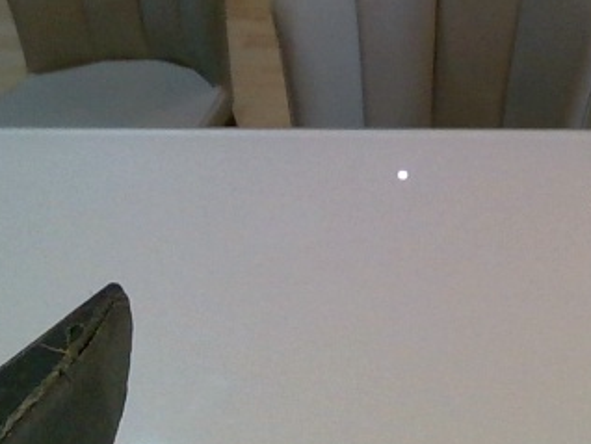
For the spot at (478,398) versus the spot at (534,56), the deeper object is the spot at (534,56).
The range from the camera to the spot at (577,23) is 973 mm.
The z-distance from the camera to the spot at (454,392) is 530 mm.
